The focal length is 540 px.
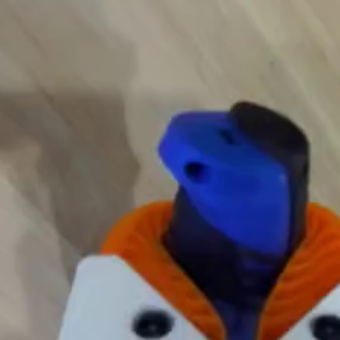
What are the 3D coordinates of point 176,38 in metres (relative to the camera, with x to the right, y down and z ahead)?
(0.005, -0.082, 0.336)

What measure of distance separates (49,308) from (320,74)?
240mm

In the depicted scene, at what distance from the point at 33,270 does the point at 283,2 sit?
237 mm

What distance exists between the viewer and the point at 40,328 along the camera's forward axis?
32.6 cm

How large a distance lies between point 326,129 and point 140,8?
16.0 cm

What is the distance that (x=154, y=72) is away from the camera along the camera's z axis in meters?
0.333

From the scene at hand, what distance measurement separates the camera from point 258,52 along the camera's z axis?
0.358 metres

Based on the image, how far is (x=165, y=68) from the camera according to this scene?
1.100 feet

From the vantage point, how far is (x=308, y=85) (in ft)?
1.232

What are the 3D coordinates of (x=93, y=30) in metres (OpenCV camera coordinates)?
(-0.044, -0.081, 0.318)

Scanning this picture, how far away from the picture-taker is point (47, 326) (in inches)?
12.88

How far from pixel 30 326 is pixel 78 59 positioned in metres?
0.158

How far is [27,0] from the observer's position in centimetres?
30.4

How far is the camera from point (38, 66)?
30.9 centimetres

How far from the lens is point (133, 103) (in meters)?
0.331

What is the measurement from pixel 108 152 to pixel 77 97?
1.48 inches

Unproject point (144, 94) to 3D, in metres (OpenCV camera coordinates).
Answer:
(-0.015, -0.046, 0.332)

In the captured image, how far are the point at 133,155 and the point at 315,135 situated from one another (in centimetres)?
13.7
